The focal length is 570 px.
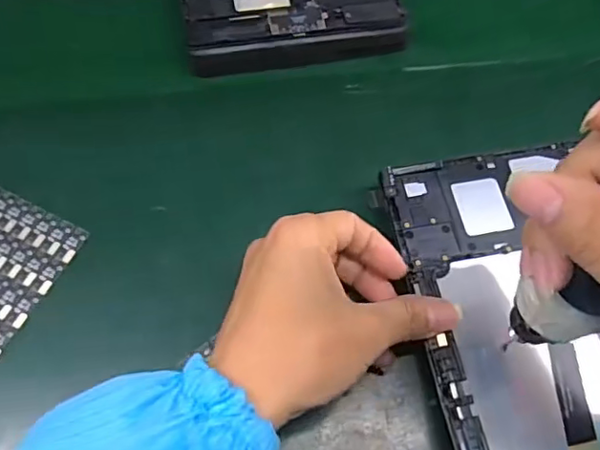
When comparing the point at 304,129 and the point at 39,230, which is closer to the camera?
the point at 39,230

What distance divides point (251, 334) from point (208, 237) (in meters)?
0.11

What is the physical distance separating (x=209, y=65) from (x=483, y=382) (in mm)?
270

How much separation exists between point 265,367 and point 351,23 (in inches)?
9.78

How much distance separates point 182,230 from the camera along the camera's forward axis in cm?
32.9

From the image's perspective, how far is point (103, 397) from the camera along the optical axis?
0.24 meters

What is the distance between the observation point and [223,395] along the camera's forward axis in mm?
214

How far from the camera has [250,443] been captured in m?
0.21

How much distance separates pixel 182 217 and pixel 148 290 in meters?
0.05

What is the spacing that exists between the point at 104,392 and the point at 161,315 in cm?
6.9

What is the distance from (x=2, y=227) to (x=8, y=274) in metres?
0.03

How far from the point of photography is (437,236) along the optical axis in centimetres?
30.6

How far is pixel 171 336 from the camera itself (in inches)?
11.83

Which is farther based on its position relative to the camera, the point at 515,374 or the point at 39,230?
the point at 515,374

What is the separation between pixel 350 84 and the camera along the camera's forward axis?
37.8 centimetres

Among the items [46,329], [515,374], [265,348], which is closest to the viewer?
[265,348]

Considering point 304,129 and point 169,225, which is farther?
point 304,129

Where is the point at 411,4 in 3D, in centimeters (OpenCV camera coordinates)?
(8.8, -17.4, 43.1)

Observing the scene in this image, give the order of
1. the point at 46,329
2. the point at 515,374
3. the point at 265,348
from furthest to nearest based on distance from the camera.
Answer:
the point at 515,374 > the point at 46,329 > the point at 265,348

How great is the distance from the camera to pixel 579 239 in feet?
0.55

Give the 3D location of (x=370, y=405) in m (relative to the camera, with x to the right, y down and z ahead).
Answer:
(0.035, 0.089, 0.294)

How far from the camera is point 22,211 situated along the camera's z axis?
0.33m

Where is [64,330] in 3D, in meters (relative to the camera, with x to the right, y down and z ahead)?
(-0.122, 0.054, 0.305)
